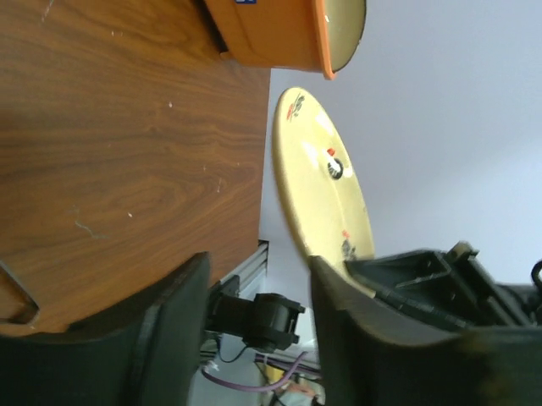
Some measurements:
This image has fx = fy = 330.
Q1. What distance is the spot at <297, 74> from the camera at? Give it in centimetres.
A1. About 76.3 centimetres

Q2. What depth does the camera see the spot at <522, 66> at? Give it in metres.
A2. About 0.640 metres

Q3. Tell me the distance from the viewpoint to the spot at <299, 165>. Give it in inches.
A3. About 8.1 inches

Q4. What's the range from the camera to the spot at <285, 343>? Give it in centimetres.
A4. About 50.0 centimetres

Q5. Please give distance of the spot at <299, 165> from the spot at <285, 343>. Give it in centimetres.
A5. About 37.7 centimetres

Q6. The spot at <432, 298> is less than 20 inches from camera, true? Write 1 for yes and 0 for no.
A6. 1

